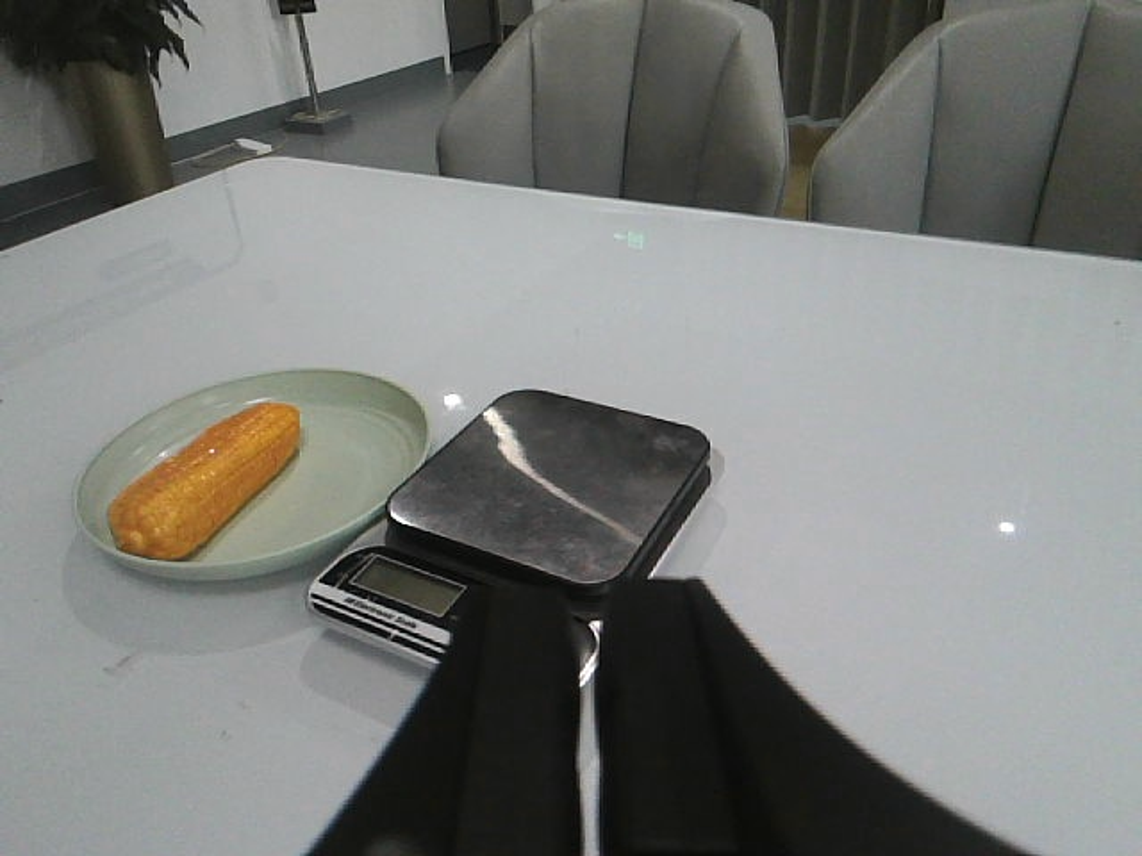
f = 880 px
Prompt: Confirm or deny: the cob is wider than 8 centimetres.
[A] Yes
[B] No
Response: B

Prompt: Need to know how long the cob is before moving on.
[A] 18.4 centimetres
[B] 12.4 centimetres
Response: B

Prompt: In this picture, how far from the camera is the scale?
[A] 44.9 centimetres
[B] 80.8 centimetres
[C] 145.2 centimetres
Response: A

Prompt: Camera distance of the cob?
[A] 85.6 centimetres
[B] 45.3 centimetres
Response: B

